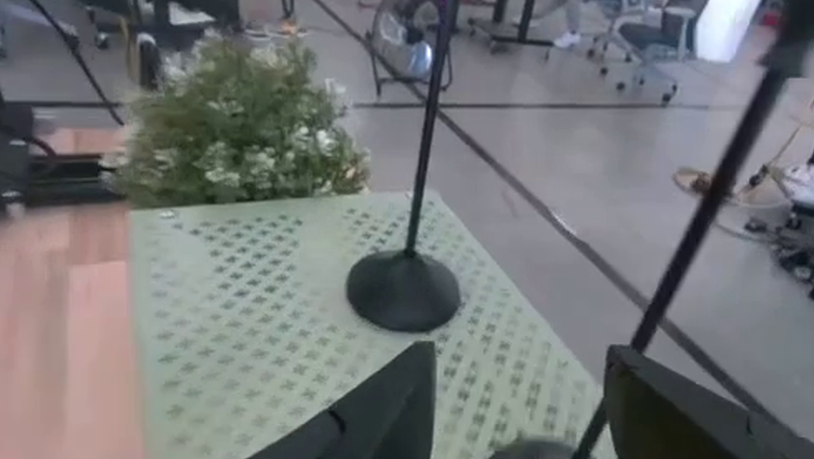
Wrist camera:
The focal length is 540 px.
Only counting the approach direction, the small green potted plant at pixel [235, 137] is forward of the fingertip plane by 29.6 cm.
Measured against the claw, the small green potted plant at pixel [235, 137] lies left.
